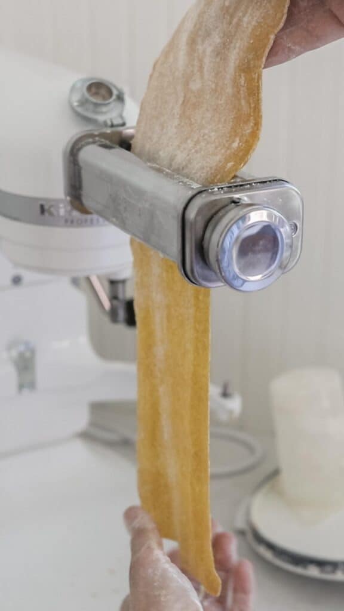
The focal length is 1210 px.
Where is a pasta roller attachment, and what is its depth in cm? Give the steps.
Pixel: (188, 212)
Opposite edges: (65, 163), (298, 256)
Span in the image = √((298 − 65)² + (256 − 163)²) = 251 px
True span ≈ 15.2 cm
Distance = focal length × true span ÷ span in the image = 1210 × 15.2 ÷ 251 = 73.3 cm
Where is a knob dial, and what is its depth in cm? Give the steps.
Pixel: (248, 246)
Opposite edges: (203, 246), (292, 246)
Span in the image = 292 − 203 = 89 px
True span ≈ 5.2 cm
Distance = focal length × true span ÷ span in the image = 1210 × 5.2 ÷ 89 = 70.7 cm
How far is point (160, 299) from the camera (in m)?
0.861
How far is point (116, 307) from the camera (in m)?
1.076
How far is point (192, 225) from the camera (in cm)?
71.8
